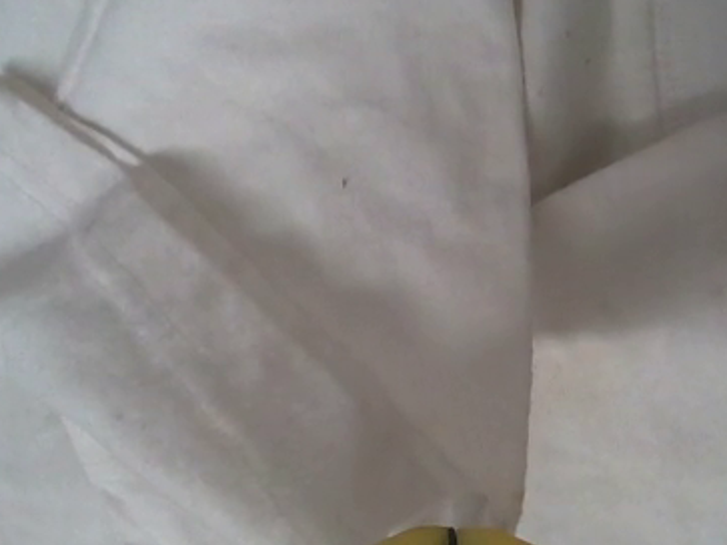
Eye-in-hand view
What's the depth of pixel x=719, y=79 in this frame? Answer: 12.7 cm.
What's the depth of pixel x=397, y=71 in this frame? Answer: 15.3 cm.
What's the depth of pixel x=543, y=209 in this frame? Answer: 14.2 cm.
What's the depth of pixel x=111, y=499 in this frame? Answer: 21.2 cm.
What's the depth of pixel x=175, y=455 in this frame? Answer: 17.9 cm.
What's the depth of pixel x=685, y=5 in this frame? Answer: 12.8 cm.
